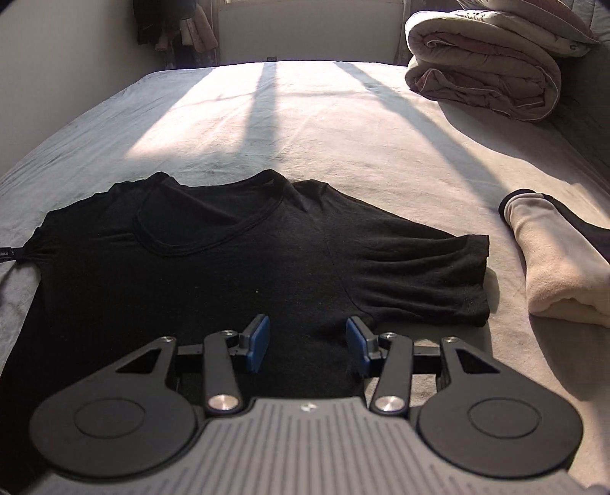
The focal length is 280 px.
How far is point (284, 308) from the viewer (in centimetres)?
22.1

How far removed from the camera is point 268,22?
175.6 cm

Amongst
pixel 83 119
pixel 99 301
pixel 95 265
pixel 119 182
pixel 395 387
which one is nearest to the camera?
pixel 395 387

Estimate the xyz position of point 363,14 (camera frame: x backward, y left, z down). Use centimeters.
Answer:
(-158.5, -44.4, -185.2)

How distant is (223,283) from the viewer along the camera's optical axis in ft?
0.797

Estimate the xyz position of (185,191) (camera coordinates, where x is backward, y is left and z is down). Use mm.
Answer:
(-347, 161, -82)

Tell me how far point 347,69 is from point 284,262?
1.002 metres

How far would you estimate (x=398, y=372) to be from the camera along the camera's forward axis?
0.070m

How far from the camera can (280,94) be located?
669 mm

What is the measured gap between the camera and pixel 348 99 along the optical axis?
612 millimetres

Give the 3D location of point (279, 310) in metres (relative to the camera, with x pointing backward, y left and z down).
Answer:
(-0.220, 0.022, 0.045)

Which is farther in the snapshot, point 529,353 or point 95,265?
point 95,265

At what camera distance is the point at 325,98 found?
626 mm

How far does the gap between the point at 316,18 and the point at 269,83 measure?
1645 mm

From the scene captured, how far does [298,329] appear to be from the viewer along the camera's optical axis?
0.208m

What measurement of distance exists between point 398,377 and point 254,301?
17.4 cm

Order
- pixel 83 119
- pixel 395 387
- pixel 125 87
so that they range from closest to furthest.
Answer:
pixel 395 387, pixel 83 119, pixel 125 87

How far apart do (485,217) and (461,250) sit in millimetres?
91

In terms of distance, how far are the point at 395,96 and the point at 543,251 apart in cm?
59.9

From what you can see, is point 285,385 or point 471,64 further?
point 471,64

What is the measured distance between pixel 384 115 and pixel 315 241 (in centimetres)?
41.5

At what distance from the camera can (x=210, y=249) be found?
272 mm

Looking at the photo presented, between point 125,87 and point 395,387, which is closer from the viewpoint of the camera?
point 395,387
